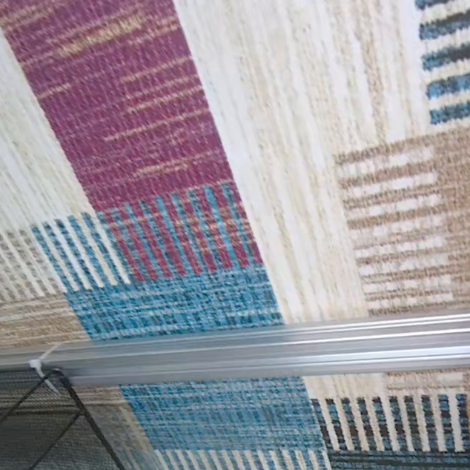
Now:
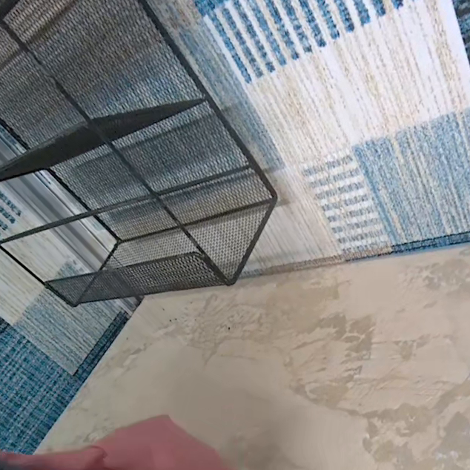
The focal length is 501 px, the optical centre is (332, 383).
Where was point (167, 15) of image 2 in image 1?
[123, 439]
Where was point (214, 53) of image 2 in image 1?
[157, 467]
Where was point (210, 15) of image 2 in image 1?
[160, 451]
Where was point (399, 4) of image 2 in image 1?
out of view
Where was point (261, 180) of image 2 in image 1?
out of view
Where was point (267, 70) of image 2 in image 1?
out of view
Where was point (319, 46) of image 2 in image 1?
out of view
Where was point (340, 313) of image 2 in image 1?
out of view
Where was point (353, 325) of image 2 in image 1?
out of view
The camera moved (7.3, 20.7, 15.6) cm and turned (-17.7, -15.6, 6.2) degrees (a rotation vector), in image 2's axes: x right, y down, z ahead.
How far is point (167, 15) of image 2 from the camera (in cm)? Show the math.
Same point in image 1: (123, 439)
Lens distortion: small, but non-square pixels can throw off triangulation
Depth by eye ≈ 46.0 cm
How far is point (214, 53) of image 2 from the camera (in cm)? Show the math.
Same point in image 1: (157, 467)
Lens distortion: small, but non-square pixels can throw off triangulation
Depth by eye ≈ 47.0 cm
